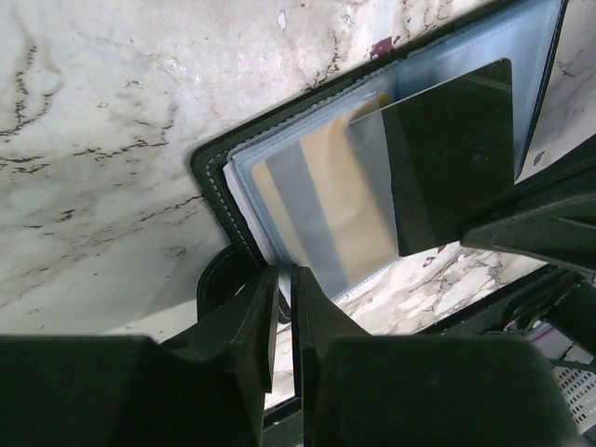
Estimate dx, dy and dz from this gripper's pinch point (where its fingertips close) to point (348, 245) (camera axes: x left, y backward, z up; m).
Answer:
(-0.027, -0.007, 0.011)

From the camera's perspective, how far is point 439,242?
0.17 metres

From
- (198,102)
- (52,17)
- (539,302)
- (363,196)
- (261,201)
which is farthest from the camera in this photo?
(539,302)

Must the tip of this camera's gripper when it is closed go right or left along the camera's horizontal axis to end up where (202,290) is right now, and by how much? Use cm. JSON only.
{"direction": "left", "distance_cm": 3.1}

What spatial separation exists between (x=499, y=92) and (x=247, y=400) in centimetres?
13.4

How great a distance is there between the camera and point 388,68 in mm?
123

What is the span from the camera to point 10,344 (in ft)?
0.11

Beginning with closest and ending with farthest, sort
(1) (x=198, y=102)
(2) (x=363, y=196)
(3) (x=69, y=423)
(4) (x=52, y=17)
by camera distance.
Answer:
(3) (x=69, y=423), (4) (x=52, y=17), (1) (x=198, y=102), (2) (x=363, y=196)

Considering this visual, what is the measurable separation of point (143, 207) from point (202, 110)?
3.4 centimetres

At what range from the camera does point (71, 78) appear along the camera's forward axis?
0.273 feet

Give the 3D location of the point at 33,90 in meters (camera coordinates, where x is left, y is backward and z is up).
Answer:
(0.060, -0.081, 0.031)

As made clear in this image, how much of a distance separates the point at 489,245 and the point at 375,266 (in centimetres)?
5.2

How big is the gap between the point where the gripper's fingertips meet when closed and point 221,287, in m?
0.03

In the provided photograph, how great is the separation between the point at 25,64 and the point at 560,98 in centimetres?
22.9

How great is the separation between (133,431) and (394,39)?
0.13 metres

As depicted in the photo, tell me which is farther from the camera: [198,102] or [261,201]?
[261,201]

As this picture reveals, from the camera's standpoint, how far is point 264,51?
10.1cm

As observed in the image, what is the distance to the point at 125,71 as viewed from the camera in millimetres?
88

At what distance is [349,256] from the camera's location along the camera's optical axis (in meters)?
0.16

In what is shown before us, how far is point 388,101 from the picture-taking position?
12.8 centimetres

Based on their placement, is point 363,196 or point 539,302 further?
point 539,302

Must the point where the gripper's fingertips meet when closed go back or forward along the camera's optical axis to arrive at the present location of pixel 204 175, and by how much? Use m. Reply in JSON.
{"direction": "back", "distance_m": 0.037}

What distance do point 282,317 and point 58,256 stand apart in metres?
0.10

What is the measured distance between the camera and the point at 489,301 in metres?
0.33

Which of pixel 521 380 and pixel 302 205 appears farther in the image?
pixel 302 205

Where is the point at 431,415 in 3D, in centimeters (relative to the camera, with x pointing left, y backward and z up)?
(-1.0, -2.9, -1.5)

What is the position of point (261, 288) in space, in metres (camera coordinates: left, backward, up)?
(0.012, -0.113, -0.019)
